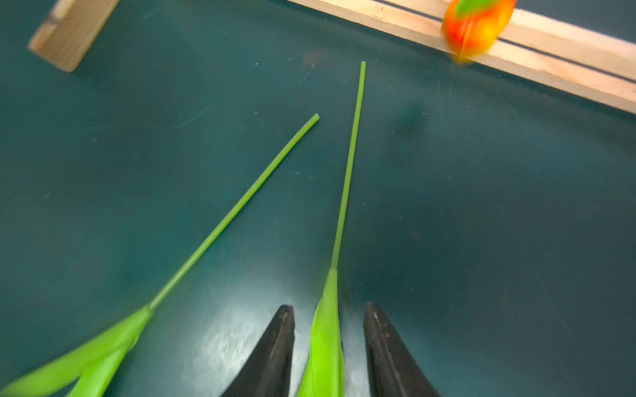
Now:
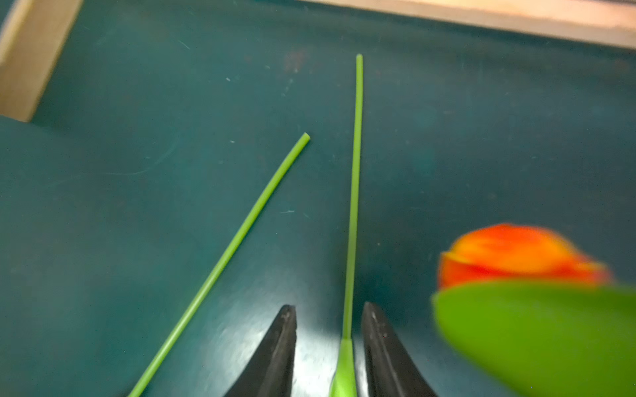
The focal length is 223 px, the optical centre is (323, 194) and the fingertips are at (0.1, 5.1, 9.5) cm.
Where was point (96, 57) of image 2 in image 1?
[142, 27]
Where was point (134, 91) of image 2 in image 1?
[173, 60]
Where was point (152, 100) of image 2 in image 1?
[188, 70]
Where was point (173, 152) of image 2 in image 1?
[202, 115]
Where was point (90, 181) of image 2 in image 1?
[126, 130]
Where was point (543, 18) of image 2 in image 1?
[495, 56]
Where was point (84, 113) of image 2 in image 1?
[126, 72]
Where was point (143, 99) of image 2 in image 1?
[180, 67]
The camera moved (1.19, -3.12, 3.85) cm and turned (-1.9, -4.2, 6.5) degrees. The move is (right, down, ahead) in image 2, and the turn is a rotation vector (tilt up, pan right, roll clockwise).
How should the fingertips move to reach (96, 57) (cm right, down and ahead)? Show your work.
In image 1: (142, 27)
Lens distortion: small
Corrected for the turn = (142, 27) rotated by (1.9, 4.2, -6.5) degrees = (147, 45)
Disparity in x = 147 − 96 = 51 px
Pixels from centre = 147 − 323 = -176 px
Depth = (focal length × move right − pixels from centre × move ahead) ÷ disparity = (223 × 1.19 − (-176) × 3.85) ÷ 51 = (265.37 − (-677.6)) ÷ 51 = 942.97 ÷ 51 = 18.5 cm
Right of the camera ≈ -18.9 cm
Down from the camera ≈ -10.6 cm
From the fingertips = (right, down, depth) − fingertips = (-18.9, -10.6, 18.5) − (0.1, 5.1, 9.5) = (-19.0, -15.7, 9.0) cm
Between the fingers? no
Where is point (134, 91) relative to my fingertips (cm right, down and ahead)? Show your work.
In image 1: (173, 60)
Lens distortion: small
Corrected for the turn = (173, 60) rotated by (1.9, 4.2, -6.5) degrees = (179, 73)
Disparity in x = 179 − 134 = 45 px
Pixels from centre = 179 − 323 = -144 px
Depth = (focal length × move right − pixels from centre × move ahead) ÷ disparity = (223 × 1.19 − (-144) × 3.85) ÷ 45 = (265.37 − (-554.4)) ÷ 45 = 819.77 ÷ 45 = 18.2 cm
Right of the camera ≈ -15.5 cm
Down from the camera ≈ -7.9 cm
From the fingertips = (right, down, depth) − fingertips = (-15.5, -7.9, 18.2) − (0.1, 5.1, 9.5) = (-15.6, -13.0, 8.7) cm
Between the fingers? no
